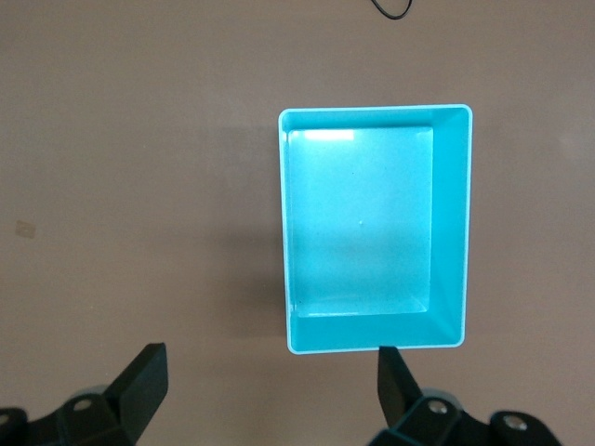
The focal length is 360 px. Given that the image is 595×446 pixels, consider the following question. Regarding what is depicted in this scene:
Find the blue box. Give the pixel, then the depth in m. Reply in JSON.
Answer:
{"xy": [453, 224], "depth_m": 0.500}

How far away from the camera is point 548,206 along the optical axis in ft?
1.848

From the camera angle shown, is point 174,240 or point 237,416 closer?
point 174,240

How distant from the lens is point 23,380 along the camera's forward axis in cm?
58.4

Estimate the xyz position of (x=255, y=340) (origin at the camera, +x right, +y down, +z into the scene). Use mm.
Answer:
(-72, 188, 582)

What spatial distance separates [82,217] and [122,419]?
52.5 centimetres

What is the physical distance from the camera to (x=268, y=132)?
1.771 ft

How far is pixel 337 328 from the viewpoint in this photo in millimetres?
542

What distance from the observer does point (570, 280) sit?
0.580 metres

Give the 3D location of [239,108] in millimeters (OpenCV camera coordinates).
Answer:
(-90, -173, 534)

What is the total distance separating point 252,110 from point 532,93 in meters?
0.424

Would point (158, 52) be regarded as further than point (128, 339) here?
No

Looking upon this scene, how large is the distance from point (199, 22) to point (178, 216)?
0.286 meters

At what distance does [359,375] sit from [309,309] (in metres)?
0.142

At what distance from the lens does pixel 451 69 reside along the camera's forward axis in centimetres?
53.3

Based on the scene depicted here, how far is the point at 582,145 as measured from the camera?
0.551 metres

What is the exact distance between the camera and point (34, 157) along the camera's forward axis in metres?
0.538
